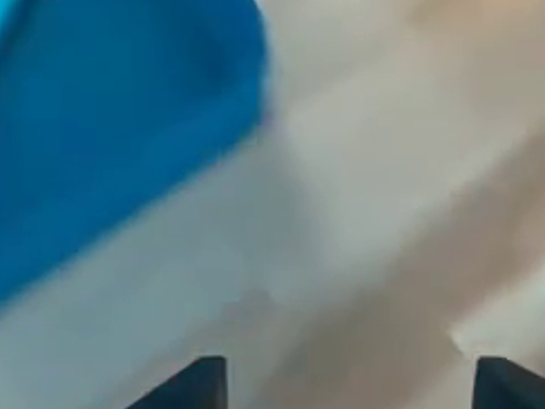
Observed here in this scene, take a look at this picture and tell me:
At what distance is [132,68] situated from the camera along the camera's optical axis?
314 mm

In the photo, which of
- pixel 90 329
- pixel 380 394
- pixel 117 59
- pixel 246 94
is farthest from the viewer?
pixel 117 59

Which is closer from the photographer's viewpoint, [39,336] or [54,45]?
[39,336]

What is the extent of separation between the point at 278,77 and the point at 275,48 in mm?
13

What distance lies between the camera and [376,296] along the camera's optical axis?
0.915ft

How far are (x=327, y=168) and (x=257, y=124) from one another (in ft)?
0.108

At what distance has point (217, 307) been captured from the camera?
0.943ft

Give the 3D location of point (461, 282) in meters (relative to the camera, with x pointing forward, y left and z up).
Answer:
(0.275, -0.073, -0.030)

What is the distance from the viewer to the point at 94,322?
29.3 cm

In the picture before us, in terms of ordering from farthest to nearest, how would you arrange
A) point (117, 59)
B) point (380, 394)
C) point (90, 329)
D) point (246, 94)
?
point (117, 59)
point (90, 329)
point (380, 394)
point (246, 94)

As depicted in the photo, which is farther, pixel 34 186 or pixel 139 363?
pixel 34 186

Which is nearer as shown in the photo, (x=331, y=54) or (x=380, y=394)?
(x=380, y=394)

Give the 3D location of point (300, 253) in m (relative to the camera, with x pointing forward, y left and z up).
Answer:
(0.287, -0.011, -0.020)

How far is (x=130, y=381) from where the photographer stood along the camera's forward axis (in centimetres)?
28.6

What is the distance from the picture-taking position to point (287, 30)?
1.016 feet

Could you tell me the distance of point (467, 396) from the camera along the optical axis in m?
0.265

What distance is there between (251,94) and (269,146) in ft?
0.158

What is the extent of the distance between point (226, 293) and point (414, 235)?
0.255 feet

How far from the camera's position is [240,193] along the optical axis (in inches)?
11.68

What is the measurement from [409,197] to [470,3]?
0.278 ft

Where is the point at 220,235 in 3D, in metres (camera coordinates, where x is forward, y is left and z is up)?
(0.294, 0.021, -0.013)

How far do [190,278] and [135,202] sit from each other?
0.123 feet

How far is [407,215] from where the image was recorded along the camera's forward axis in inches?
11.19
